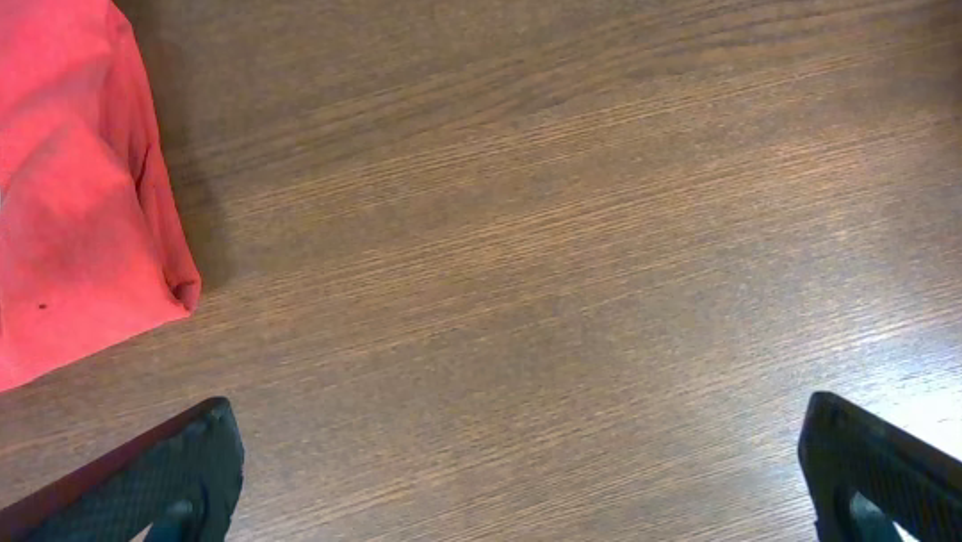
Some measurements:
The gripper must shift which way to line up with the fabric seen at [73, 268], left or right? left
Give me the depth of the fabric seen at [73, 268]. 25.4 centimetres
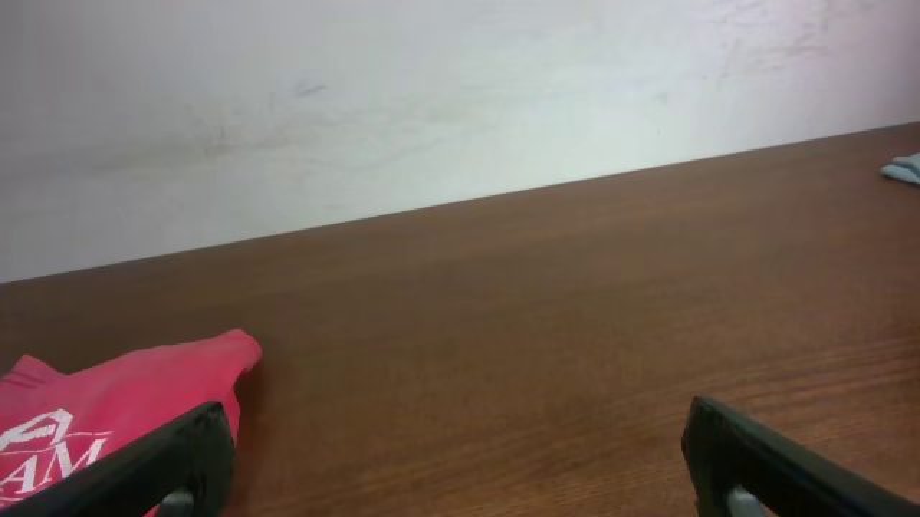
The gripper must shift which way to line up with the fabric seen at [75, 415], left or right? left
Give me the depth of the fabric seen at [75, 415]. 28.9 centimetres
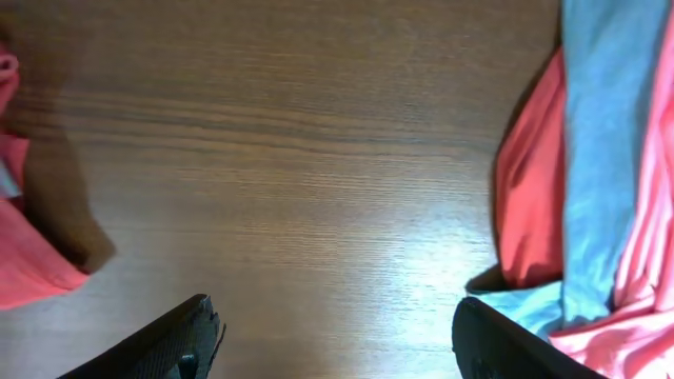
The gripper must shift which way to line up with the fabric seen at [621, 345], left or right? right
Give me the depth of the fabric seen at [621, 345]. 27.6 centimetres
